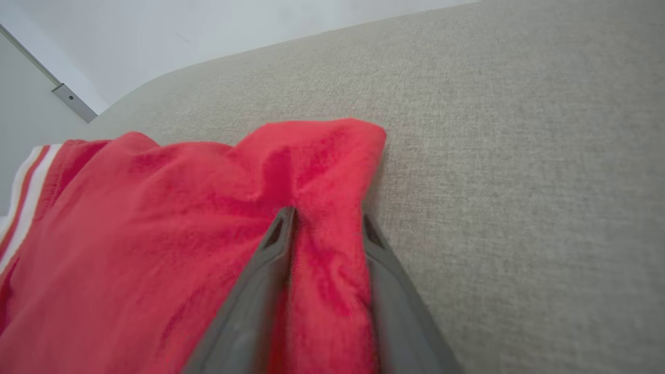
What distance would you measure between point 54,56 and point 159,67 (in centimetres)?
41.4

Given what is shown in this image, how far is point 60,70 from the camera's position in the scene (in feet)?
2.51

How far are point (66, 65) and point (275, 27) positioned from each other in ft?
2.49

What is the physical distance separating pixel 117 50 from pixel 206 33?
31.5 centimetres

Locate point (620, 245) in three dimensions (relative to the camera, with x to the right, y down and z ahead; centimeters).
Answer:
(8.2, 1.1, 6.9)

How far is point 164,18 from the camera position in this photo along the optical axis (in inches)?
21.73

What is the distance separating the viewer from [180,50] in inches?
23.72

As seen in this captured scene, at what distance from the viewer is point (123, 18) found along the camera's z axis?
1.892 ft

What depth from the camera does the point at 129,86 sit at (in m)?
0.74

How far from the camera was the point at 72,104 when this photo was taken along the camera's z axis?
840 mm

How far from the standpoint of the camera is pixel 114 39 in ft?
2.06

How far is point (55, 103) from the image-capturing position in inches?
31.82

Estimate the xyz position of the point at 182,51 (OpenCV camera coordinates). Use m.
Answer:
(-0.365, -0.376, 0.603)

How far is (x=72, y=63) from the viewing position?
2.385 feet

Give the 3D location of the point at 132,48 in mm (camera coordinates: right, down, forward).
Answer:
(-520, -411, 635)

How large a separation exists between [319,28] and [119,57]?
0.59 meters
